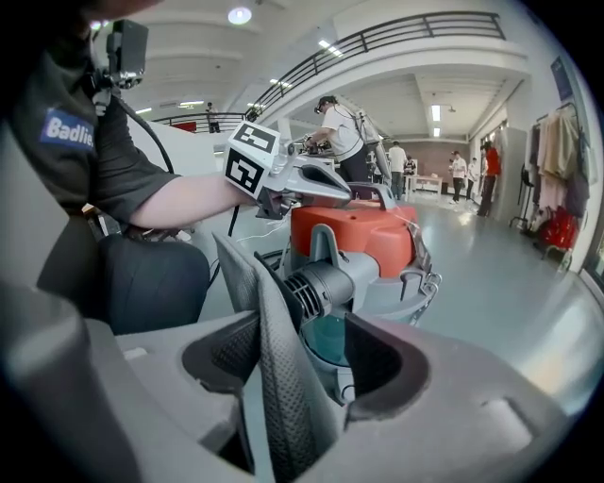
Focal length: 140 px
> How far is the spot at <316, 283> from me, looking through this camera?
~5.4 in.
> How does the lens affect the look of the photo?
The wide fisheye lens bends straight lines and leaves the corners dark.
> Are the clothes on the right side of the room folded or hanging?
Hanging up
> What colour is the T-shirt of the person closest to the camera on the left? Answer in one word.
Black
